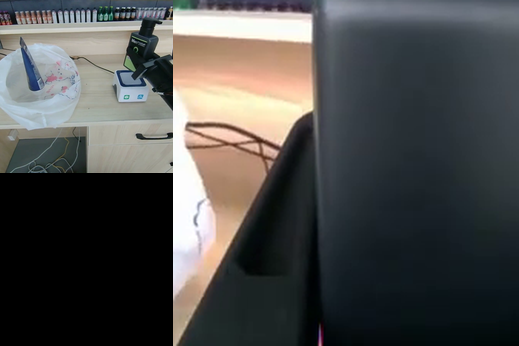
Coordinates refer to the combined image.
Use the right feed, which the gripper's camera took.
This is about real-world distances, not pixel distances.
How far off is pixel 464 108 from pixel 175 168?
311 mm

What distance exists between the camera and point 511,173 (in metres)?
0.069

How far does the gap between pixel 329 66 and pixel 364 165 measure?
0.047ft

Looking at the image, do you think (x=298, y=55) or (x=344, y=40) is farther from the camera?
(x=298, y=55)

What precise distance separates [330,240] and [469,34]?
0.117ft

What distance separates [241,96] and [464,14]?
23.21 inches

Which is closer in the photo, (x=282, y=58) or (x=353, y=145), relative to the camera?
(x=353, y=145)

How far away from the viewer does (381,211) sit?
73mm

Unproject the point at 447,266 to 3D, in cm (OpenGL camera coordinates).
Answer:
(1.5, -1.4, -7.6)

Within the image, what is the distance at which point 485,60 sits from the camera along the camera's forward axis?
6.3 centimetres

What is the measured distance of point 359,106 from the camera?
6.7cm

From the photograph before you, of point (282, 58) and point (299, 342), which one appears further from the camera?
point (282, 58)

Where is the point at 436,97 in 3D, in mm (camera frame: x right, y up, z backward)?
(12, 10, -66)

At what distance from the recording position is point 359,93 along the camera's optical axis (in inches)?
2.62

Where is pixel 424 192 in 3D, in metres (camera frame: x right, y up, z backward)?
(0.011, -0.003, -0.071)

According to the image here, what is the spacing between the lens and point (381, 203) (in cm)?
7.3

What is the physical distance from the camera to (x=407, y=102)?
0.066 metres

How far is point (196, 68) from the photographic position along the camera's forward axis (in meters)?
0.638

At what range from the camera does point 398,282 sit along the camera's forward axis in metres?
0.077

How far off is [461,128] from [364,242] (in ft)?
0.073
